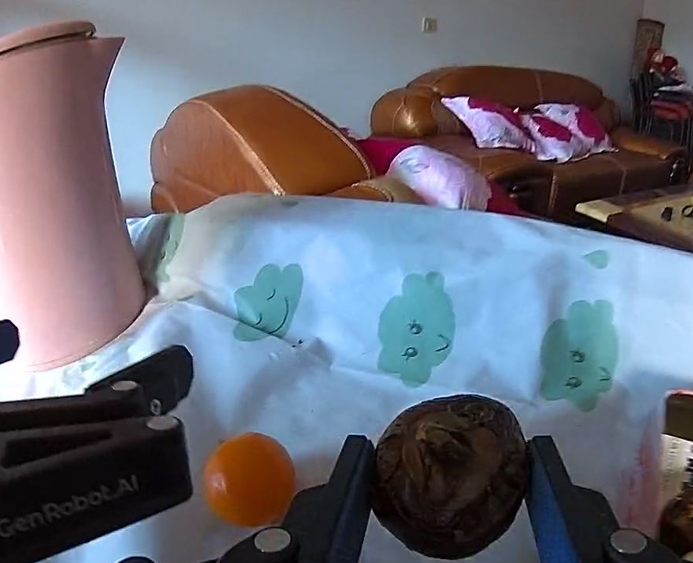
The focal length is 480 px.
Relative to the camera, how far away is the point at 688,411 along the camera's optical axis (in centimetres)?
15.8

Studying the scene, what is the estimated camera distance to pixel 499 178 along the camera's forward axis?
75.54 inches

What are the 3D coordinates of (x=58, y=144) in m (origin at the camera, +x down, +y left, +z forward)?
(-0.087, 0.183, 0.252)

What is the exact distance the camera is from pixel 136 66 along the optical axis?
1.88 meters

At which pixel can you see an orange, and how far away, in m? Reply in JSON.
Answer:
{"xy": [249, 478], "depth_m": 0.166}

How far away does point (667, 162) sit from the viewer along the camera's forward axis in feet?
8.75

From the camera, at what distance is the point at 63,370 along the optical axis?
0.914 feet

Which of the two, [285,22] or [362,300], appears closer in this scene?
[362,300]

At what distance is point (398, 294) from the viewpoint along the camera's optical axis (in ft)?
0.89

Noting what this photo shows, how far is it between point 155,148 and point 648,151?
9.895 feet

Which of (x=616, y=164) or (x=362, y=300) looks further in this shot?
(x=616, y=164)

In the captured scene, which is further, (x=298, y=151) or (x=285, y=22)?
(x=285, y=22)

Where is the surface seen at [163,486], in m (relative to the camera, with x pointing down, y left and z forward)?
(0.045, 0.044, 0.097)

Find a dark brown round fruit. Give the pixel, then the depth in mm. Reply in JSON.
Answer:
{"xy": [451, 474], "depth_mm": 100}

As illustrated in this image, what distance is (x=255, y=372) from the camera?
256 millimetres

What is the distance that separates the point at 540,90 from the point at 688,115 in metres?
1.40

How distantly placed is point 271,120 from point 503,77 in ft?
6.71

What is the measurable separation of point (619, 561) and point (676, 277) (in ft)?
0.71

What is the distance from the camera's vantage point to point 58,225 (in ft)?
0.87
